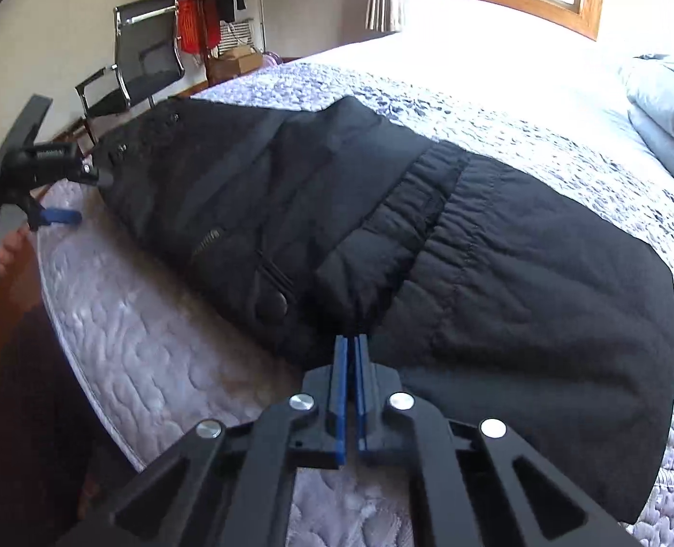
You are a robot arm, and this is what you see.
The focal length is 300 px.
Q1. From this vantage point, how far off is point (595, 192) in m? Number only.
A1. 0.310

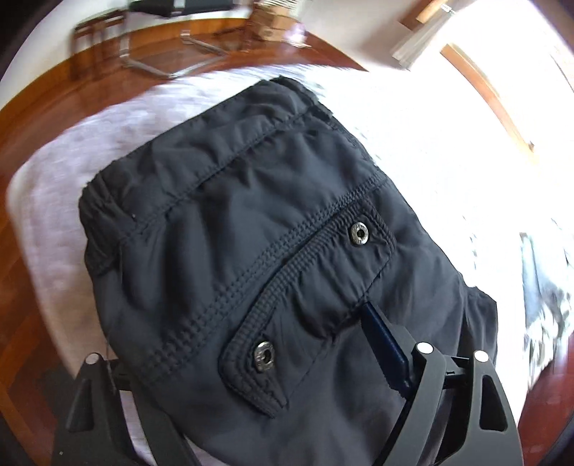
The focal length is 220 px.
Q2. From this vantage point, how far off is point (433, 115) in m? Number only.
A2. 0.667

